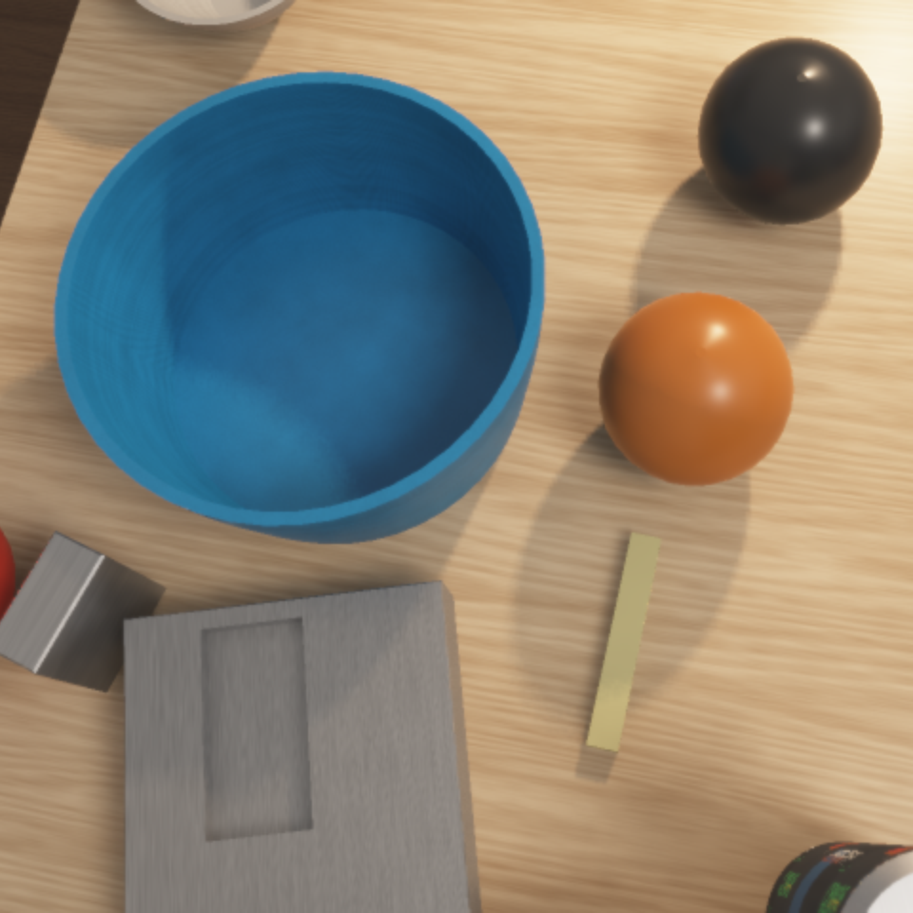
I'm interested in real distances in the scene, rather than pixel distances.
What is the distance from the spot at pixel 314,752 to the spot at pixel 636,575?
Roughly 125 millimeters
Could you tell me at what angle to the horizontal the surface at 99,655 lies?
Roughly 90°
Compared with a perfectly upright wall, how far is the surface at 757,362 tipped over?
Roughly 55°
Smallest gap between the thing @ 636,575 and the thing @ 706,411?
Roughly 21 millimeters
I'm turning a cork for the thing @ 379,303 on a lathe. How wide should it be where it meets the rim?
Roughly 154 millimeters
